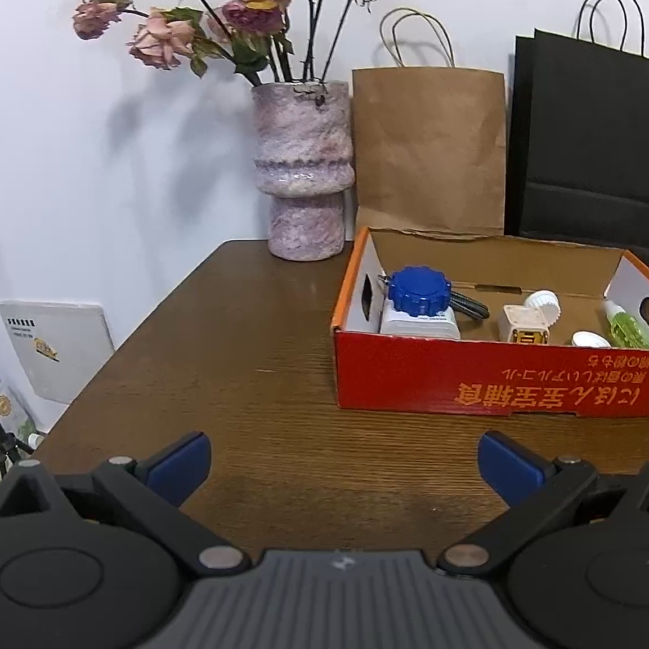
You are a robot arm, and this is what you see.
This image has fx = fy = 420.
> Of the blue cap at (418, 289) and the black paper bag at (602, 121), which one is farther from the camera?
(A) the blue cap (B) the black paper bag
(B)
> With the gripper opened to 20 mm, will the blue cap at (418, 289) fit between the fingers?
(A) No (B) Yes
(A)
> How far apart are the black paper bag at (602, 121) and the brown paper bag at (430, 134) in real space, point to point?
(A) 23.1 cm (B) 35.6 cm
(A)
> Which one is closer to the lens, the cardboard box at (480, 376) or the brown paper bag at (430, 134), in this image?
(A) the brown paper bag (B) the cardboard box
(B)
